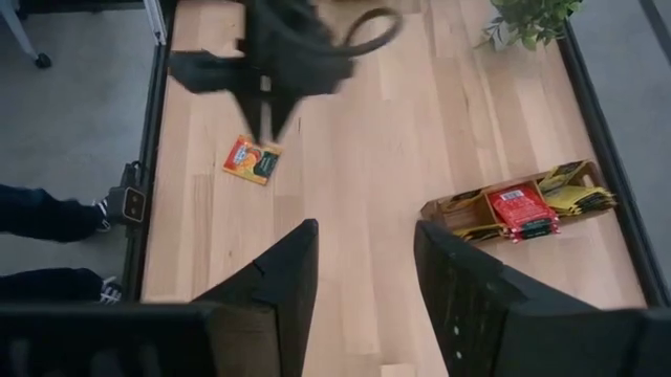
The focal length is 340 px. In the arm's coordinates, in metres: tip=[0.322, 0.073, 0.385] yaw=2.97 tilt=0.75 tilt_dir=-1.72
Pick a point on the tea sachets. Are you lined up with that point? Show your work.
Tea sachets: pixel (523, 209)
Where the gripper would land if lowered straight down: (347, 308)
Gap right in the image ≈ 0.239 m
Gap up in the image ≈ 0.124 m
Image right, in the arm's axes = (cos(yaw), sin(yaw)) = (cos(2.97), sin(2.97)) = (-0.985, 0.171)
Image up, in the arm's axes = (-sin(yaw), cos(yaw)) = (-0.171, -0.985)
Move = gap right × image right + gap up × image up = 0.239 × (-0.985, 0.171) + 0.124 × (-0.171, -0.985) = (-0.257, -0.081) m
Goal = tip + move = (0.322, 0.073) + (-0.257, -0.081) = (0.065, -0.008) m
Distance to move = √((-0.257)² + (-0.081)²) = 0.269 m
Lined up (within 0.02 m)? 0.269 ≥ 0.02, so no
